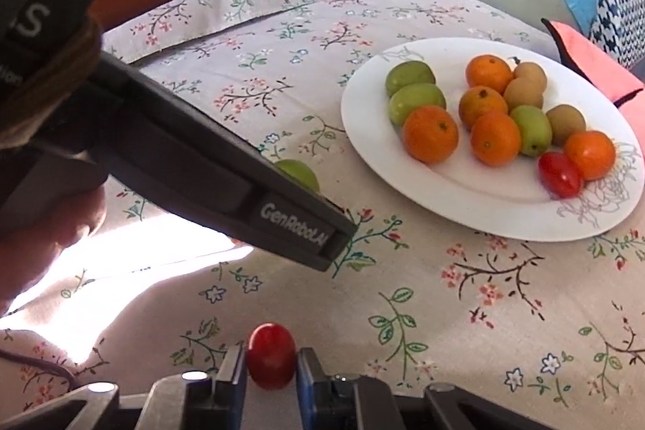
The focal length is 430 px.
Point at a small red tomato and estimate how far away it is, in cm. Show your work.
Pixel: (272, 353)
Edge pixels: (271, 322), (271, 390)
Span in the image = 390 - 322 = 68 px
True span ≈ 2.2 cm
Depth = focal length × true span / span in the image = 430 × 2.2 / 68 = 13.9 cm
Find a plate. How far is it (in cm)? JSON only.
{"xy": [478, 199], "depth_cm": 20.1}
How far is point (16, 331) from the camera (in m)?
0.217
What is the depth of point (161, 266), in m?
0.225
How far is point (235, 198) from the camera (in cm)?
9.6
